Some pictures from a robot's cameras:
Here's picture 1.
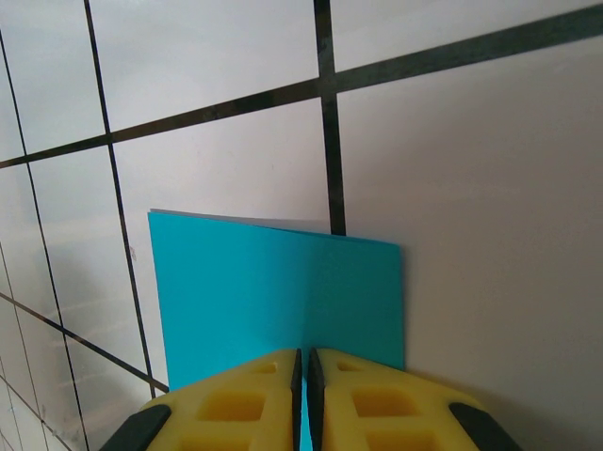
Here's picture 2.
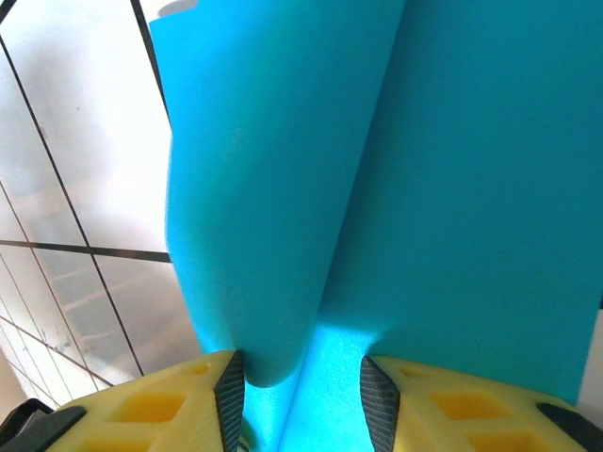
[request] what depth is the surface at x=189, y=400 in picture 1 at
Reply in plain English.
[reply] The surface at x=189, y=400 in picture 1 appears at a camera distance of 0.066 meters.
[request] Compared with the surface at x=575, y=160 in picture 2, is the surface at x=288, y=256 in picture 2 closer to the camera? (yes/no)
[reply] No.
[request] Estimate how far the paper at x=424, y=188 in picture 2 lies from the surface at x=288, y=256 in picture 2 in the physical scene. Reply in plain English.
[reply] The Euclidean distance from the surface at x=288, y=256 in picture 2 to the paper at x=424, y=188 in picture 2 measures 0.030 meters.
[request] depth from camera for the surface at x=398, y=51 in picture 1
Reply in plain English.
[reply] Judging by eye, the surface at x=398, y=51 in picture 1 is 0.066 meters from the camera.
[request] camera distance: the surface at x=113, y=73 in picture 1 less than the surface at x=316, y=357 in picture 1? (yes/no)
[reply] No.
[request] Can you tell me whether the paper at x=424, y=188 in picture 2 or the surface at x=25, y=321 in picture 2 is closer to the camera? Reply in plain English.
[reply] For the paper at x=424, y=188 in picture 2 versus the surface at x=25, y=321 in picture 2, closer to the camera is the paper at x=424, y=188 in picture 2.
